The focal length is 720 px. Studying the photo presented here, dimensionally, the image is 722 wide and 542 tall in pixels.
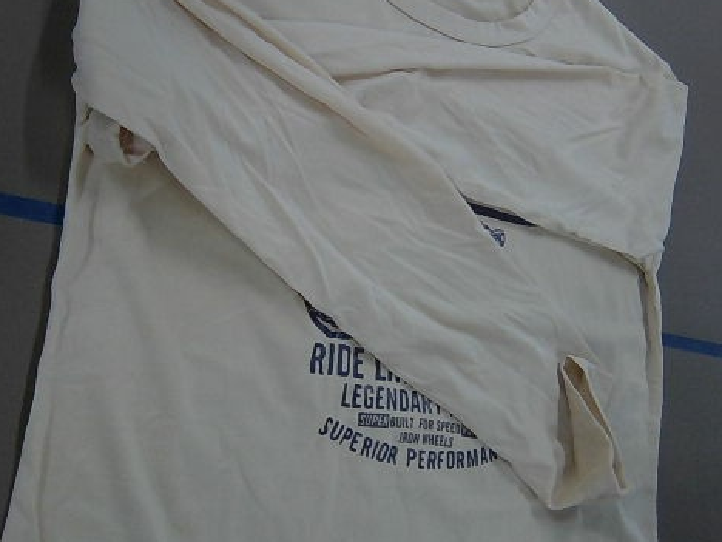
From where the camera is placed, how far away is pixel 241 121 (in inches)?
15.21

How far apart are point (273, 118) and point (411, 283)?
0.405ft

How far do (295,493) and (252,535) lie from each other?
29 mm

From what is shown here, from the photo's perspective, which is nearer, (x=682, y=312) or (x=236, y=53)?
(x=236, y=53)

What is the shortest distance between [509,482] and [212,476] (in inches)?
7.31

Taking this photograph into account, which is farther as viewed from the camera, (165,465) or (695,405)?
(695,405)

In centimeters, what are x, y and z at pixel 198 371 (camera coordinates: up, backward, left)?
(-4.9, -35.3, 8.0)

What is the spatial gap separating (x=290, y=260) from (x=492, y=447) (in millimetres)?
167

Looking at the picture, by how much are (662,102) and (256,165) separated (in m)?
0.345

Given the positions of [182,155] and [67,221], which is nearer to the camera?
[67,221]

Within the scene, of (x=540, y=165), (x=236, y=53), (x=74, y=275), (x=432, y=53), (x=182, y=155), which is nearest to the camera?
(x=74, y=275)

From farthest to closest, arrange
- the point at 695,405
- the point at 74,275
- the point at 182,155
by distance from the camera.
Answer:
the point at 695,405, the point at 182,155, the point at 74,275

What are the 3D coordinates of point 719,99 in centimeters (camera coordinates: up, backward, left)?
(14.6, -61.0, -30.5)

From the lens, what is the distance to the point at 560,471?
449 millimetres

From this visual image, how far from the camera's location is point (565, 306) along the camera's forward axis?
1.581 ft

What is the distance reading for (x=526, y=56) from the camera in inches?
19.73

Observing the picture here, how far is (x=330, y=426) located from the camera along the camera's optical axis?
0.382 metres

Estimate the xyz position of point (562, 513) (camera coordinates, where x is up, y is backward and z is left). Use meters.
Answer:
(-0.150, -0.450, -0.125)

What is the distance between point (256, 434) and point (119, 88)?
0.604ft

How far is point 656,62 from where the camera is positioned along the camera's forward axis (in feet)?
1.868

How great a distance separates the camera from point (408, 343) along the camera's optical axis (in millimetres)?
412

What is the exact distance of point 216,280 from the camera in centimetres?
36.5

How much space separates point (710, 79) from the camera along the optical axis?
60.8 centimetres
